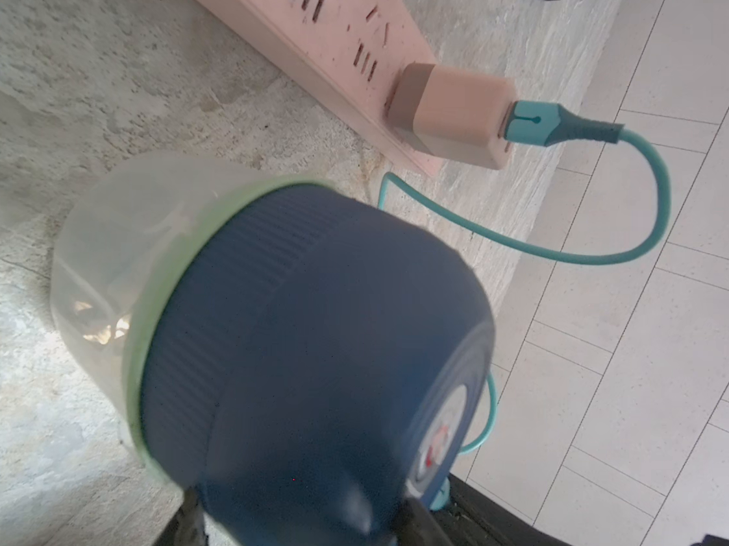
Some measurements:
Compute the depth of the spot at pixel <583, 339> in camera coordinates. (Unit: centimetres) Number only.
76.6
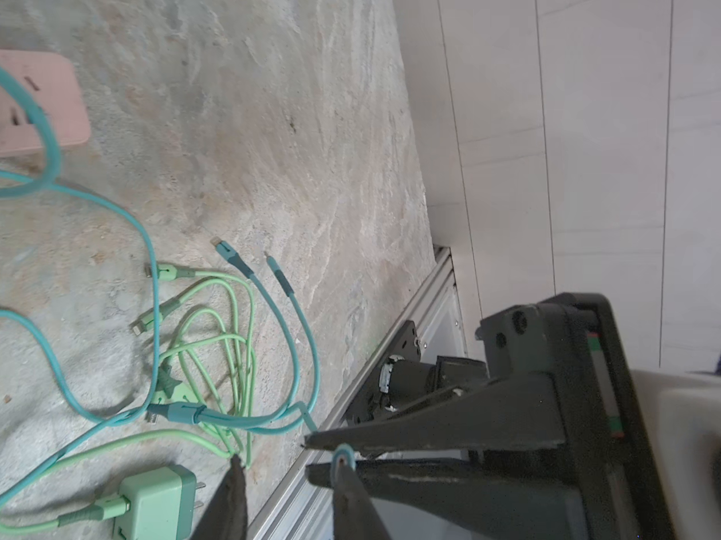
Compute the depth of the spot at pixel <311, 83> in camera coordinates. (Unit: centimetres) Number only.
40.0
